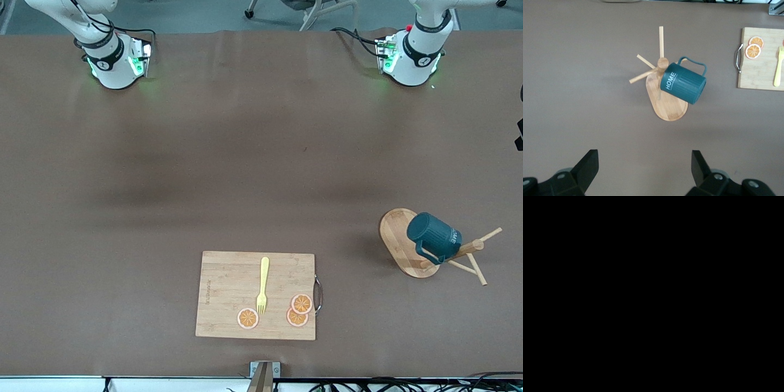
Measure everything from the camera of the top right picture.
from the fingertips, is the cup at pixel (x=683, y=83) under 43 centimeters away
yes
